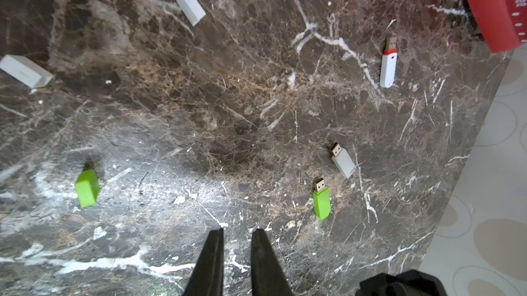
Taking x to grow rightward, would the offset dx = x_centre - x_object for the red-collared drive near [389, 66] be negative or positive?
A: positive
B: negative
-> B
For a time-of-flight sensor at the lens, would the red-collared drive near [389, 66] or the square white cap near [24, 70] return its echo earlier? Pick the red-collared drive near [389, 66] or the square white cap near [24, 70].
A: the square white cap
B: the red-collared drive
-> A
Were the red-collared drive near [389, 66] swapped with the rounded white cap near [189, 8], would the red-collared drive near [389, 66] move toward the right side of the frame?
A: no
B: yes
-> A
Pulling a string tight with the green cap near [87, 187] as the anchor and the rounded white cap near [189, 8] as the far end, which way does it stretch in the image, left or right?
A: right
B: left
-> A
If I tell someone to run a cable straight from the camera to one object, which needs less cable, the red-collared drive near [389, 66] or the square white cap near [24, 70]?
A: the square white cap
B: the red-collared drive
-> A
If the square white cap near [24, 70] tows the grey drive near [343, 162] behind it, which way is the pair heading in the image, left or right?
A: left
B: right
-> A
